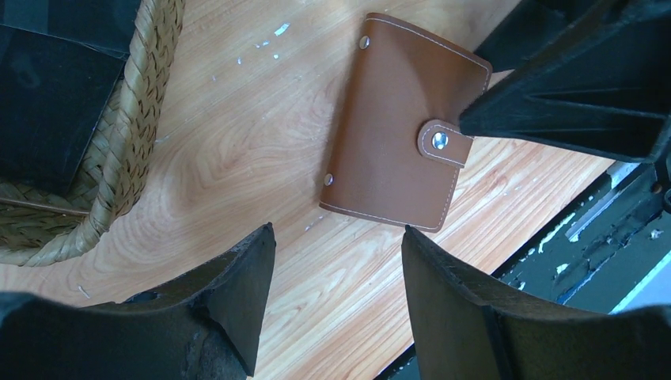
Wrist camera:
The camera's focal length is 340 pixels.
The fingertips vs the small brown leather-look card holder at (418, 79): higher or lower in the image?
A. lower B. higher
A.

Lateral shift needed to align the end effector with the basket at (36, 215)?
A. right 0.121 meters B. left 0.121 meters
B.

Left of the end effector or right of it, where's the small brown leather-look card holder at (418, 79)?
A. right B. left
A.

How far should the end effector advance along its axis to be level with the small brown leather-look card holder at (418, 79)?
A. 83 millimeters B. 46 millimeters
A.

